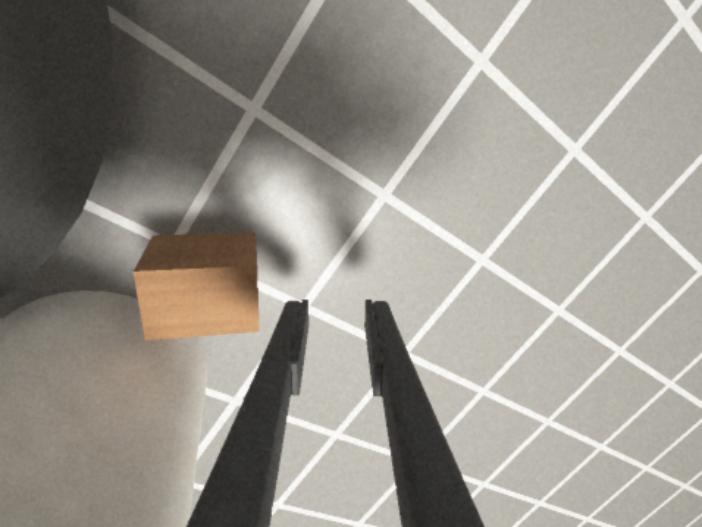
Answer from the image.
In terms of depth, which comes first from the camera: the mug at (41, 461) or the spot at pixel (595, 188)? the mug at (41, 461)
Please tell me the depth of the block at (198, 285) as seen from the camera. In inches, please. 4.9 in
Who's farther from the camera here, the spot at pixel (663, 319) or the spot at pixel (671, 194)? the spot at pixel (663, 319)
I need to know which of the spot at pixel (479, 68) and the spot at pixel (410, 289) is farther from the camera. the spot at pixel (410, 289)
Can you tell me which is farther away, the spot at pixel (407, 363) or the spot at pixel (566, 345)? the spot at pixel (566, 345)
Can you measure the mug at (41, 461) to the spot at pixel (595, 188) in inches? 8.3 in
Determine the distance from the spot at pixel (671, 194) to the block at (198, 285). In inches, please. 8.3 in
